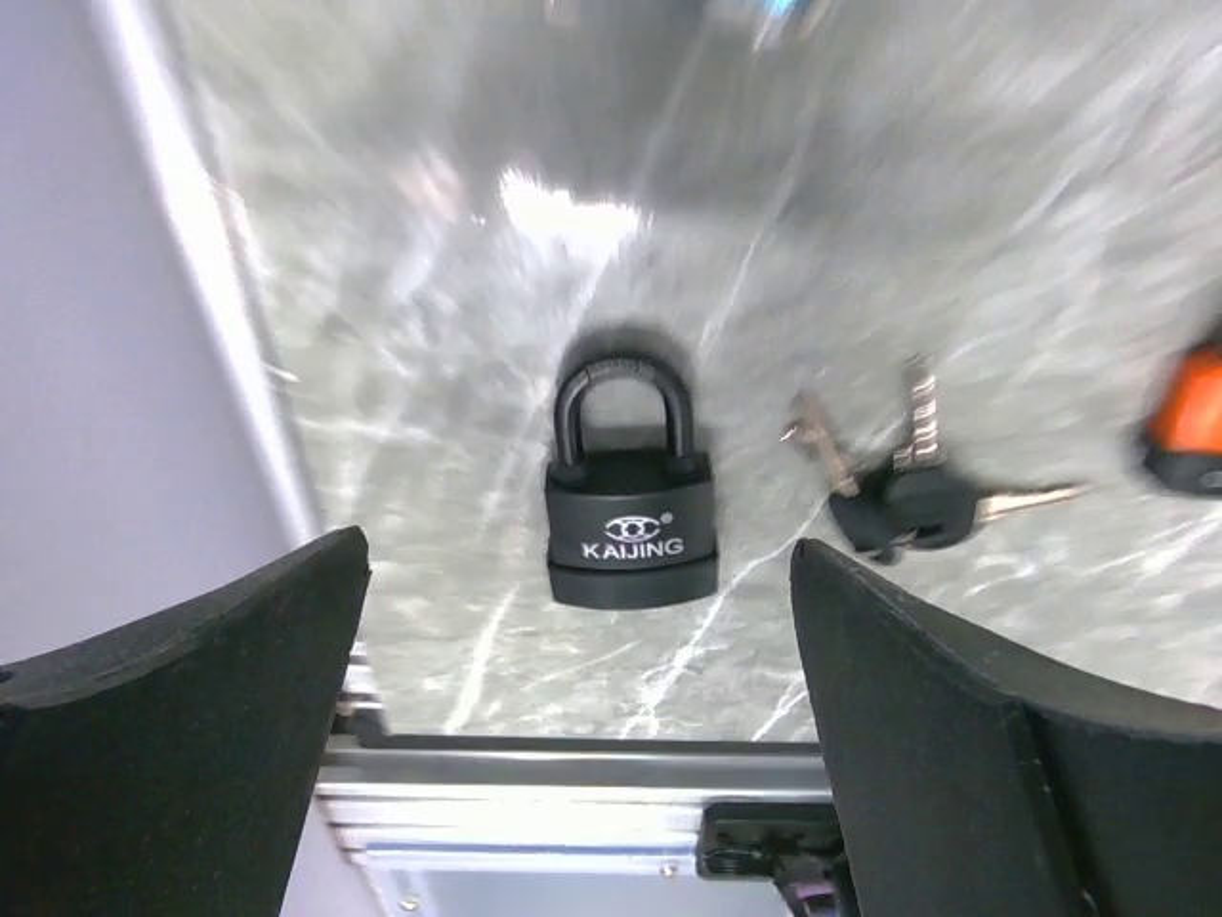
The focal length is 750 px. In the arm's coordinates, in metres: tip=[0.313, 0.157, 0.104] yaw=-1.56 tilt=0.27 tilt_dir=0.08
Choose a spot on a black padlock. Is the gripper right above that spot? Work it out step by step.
Black padlock: at (631, 511)
Where the gripper would land: (598, 347)
Error right in the image ≈ 0.011 m
Error up in the image ≈ -0.043 m
Image right, in the arm's axes = (cos(yaw), sin(yaw)) = (cos(-1.56), sin(-1.56)) = (0.011, -1.000)
Image up, in the arm's axes = (-sin(yaw), cos(yaw)) = (1.000, 0.011)
Move = error right × image right + error up × image up = 0.011 × (0.011, -1.000) + (-0.043) × (1.000, 0.011) = (-0.043, -0.011) m
Goal = tip + move = (0.313, 0.157) + (-0.043, -0.011) = (0.270, 0.146) m
Distance to move = √((-0.043)² + (-0.011)²) = 0.044 m
Lined up (within 0.02 m)? 0.044 ≥ 0.02, so no
